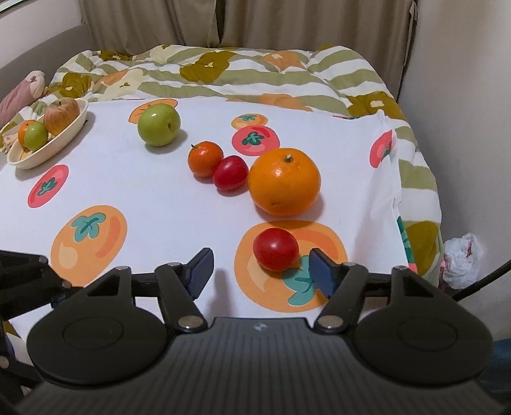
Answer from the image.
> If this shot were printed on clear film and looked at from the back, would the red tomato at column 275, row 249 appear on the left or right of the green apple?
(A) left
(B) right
(A)
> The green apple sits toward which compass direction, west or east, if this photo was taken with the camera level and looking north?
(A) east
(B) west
(B)
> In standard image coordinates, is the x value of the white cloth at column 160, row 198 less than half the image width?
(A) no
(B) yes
(B)
